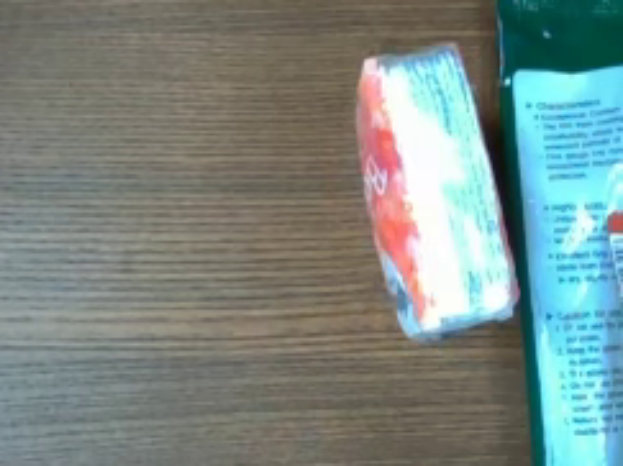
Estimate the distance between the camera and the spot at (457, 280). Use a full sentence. The distance between the camera and the spot at (457, 280) comes out to 0.206 meters.
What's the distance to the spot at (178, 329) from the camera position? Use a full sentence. The spot at (178, 329) lies at roughly 0.257 meters from the camera.
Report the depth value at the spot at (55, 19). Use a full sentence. The distance between the camera and the spot at (55, 19) comes out to 0.269 meters.
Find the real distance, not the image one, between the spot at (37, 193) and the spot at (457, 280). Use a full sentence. Taking depth into account, the spot at (37, 193) and the spot at (457, 280) are 0.134 meters apart.
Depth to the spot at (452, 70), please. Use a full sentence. The camera is separated from the spot at (452, 70) by 0.214 meters.
